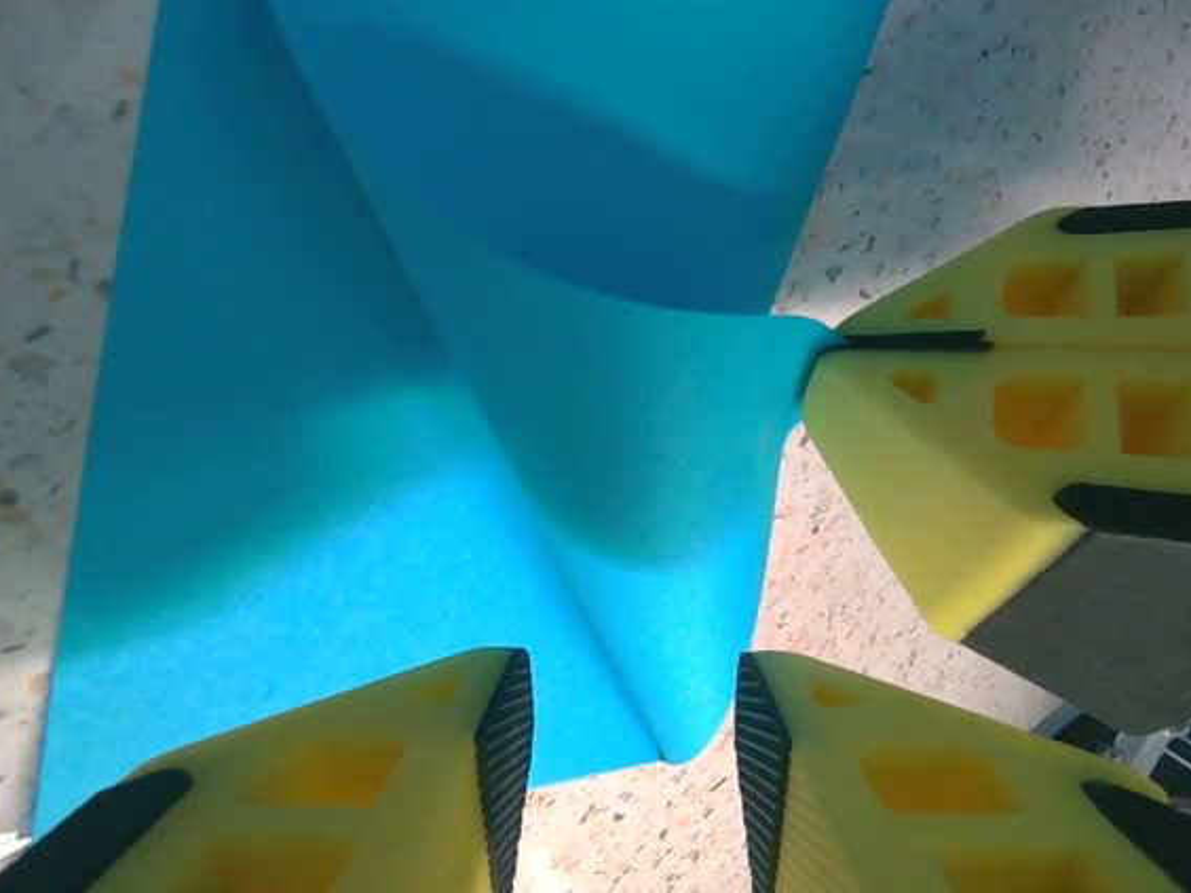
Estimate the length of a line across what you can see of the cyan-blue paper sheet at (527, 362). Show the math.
Physical size: about 8.4 cm
Endpoints: (112, 297), (796, 405)
Size in the image = sqrt((796 - 112)^2 + (405 - 297)^2) = 692 px
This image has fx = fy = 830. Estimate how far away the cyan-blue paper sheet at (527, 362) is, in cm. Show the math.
Distance = focal length * physical size / size in the image = 830 * 8.4 / 692 = 10.1 cm
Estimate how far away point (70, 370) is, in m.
0.080
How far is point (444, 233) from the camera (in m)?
0.094
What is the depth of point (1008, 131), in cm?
16.5
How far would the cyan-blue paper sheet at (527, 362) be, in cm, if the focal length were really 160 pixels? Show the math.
Distance = focal length * physical size / size in the image = 160 * 8.4 / 692 = 1.9 cm
